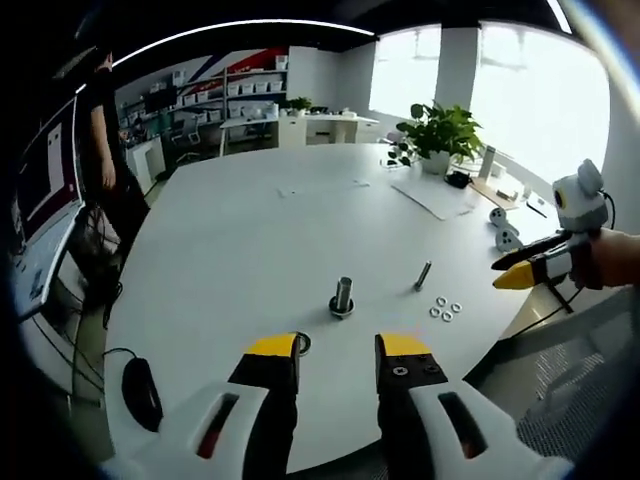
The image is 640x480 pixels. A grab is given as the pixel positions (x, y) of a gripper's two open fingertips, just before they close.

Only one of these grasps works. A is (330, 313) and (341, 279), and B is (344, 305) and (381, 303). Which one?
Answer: A

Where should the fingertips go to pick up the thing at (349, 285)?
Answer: [[324, 297], [360, 295]]

